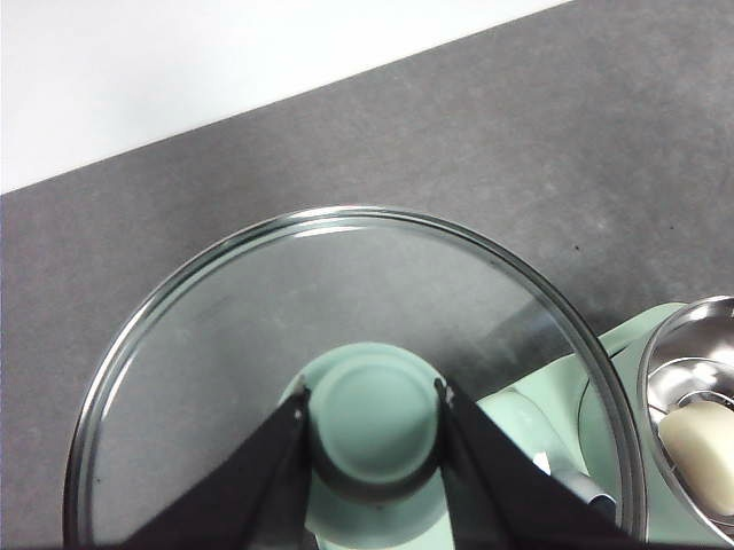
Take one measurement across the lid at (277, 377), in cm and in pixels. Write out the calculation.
Actual size ≈ 14.9 cm
Endpoints: (95, 377), (615, 377)
Size in pixels = 615 − 95 = 520 px
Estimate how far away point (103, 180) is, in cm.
50.3
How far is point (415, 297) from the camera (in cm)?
46.5
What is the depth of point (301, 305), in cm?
46.1
